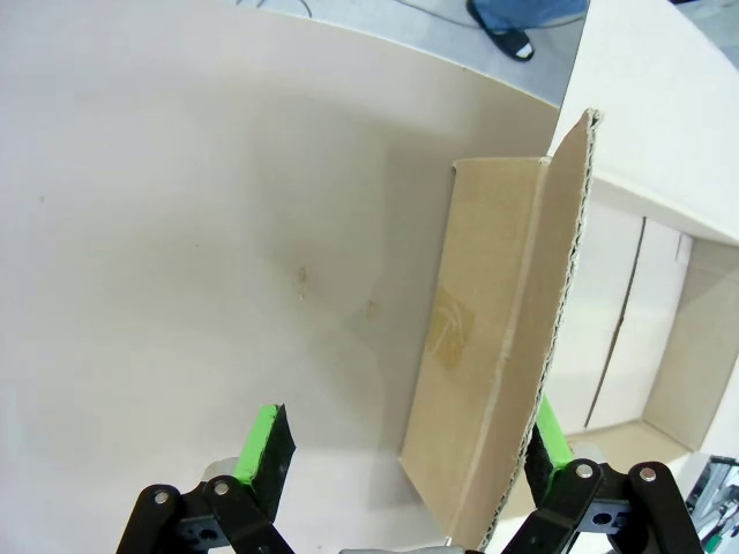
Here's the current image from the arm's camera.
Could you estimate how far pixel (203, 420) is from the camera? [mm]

287 millimeters

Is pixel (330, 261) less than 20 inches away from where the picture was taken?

yes

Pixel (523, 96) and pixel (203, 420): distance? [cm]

35.4 centimeters

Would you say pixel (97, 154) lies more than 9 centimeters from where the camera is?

yes

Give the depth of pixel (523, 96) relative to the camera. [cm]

29.7 centimeters

